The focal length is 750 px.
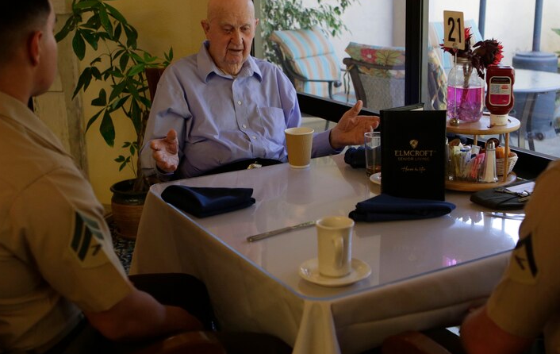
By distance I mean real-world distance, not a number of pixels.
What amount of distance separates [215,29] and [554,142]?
1287 millimetres

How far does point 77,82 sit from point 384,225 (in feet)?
9.43

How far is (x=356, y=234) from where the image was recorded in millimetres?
1618

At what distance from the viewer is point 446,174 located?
195 centimetres

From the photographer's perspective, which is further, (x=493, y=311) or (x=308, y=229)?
(x=308, y=229)

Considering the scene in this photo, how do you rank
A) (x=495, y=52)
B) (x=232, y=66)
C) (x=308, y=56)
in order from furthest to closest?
(x=308, y=56), (x=232, y=66), (x=495, y=52)

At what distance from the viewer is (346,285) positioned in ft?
4.39

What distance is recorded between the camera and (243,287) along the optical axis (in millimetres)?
1513

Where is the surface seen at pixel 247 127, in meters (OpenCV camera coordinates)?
(-0.12, -0.18, 2.77)

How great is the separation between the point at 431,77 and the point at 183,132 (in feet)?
3.21

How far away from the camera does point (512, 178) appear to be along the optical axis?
1.99m

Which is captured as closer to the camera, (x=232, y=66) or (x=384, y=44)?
(x=232, y=66)

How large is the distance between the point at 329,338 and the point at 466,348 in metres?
0.23

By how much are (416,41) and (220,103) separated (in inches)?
30.9

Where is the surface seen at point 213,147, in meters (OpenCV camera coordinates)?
(-0.24, -0.11, 2.71)

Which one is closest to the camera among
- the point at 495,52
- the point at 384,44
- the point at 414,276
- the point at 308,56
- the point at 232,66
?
the point at 414,276

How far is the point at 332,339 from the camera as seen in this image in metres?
1.27

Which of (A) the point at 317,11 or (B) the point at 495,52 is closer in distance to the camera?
(B) the point at 495,52

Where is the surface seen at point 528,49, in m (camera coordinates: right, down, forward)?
(0.92, -0.47, 2.73)

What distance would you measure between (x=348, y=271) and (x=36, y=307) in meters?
0.56

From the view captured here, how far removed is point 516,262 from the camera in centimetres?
111

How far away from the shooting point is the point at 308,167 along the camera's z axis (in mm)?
2238

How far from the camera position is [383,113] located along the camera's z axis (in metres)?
1.86
